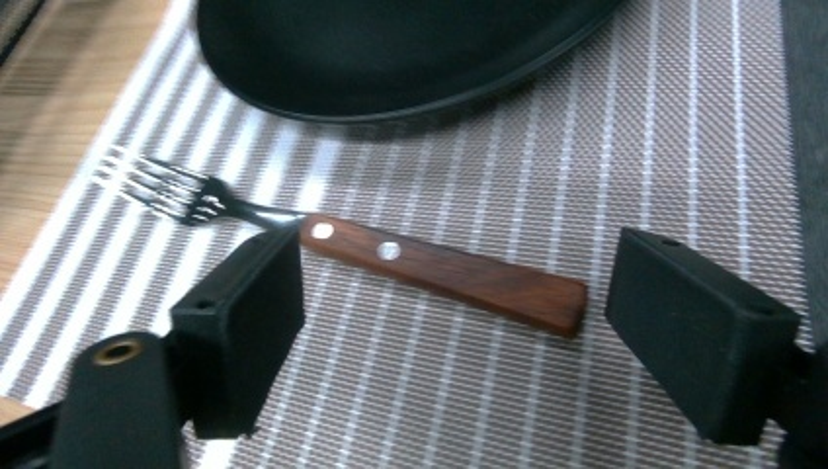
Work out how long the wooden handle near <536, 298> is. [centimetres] 9.9 cm
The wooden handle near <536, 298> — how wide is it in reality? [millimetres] 14 mm
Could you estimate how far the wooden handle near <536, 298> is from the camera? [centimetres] 12.2 cm
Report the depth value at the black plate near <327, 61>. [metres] 0.186 m
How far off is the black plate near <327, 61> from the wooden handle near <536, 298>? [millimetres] 135 mm
